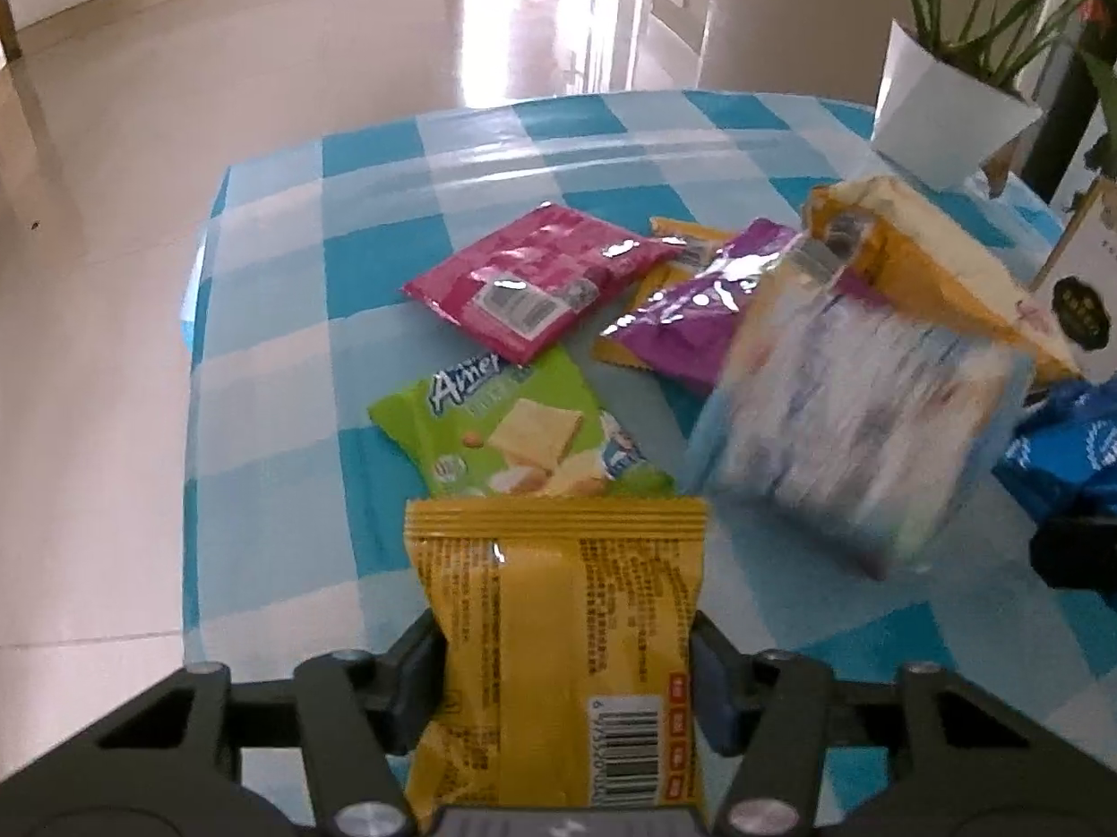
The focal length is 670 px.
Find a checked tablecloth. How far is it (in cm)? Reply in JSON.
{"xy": [360, 224], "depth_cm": 28.1}
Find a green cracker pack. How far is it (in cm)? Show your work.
Pixel: (512, 439)
Edge pixels: (373, 422), (615, 421)
Apparent size = sqrt((615 - 373)**2 + (422 - 421)**2) = 242 px
True size ~ 7.7 cm
Distance = focal length * true size / apparent size = 670 * 7.7 / 242 = 21.3 cm
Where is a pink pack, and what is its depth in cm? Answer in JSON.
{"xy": [539, 282], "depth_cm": 22.8}
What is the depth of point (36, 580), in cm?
46.1
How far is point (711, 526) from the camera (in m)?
0.200
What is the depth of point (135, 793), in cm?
5.4
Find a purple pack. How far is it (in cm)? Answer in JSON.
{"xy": [700, 313], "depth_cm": 19.9}
